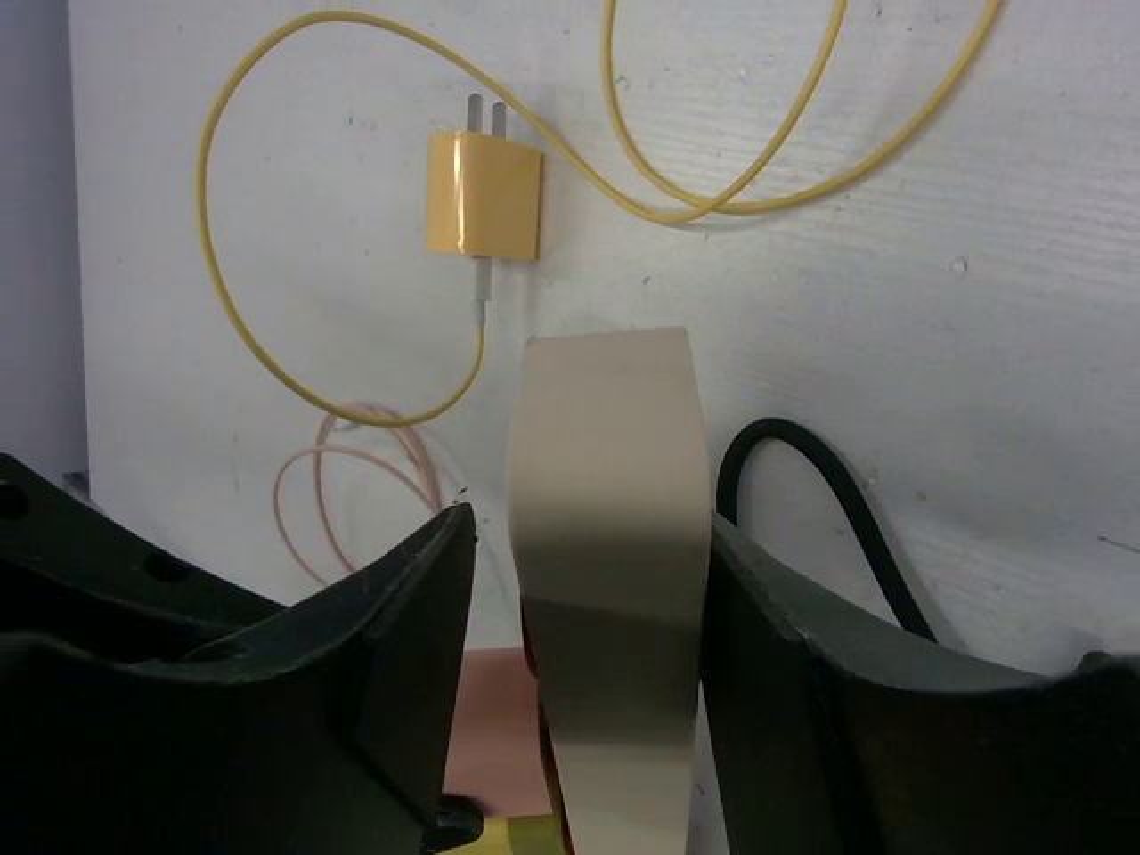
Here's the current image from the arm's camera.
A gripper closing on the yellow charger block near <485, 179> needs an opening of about 41 millimetres.
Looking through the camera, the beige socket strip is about 96 millimetres away.
